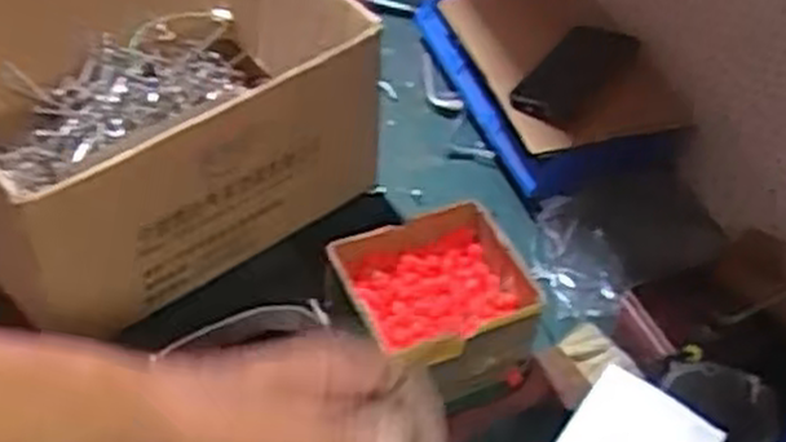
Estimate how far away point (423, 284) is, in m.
0.801
